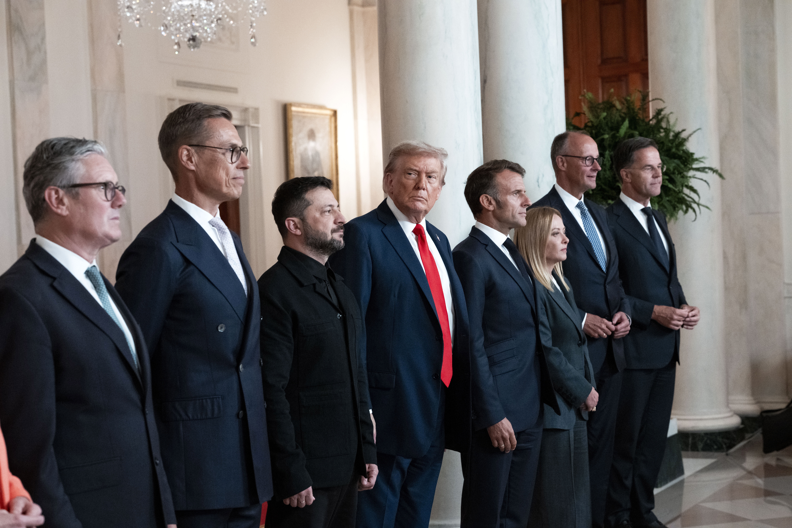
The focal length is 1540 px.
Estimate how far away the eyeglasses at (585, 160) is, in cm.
682.3
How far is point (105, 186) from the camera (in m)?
3.60
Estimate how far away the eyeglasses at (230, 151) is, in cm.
405.6
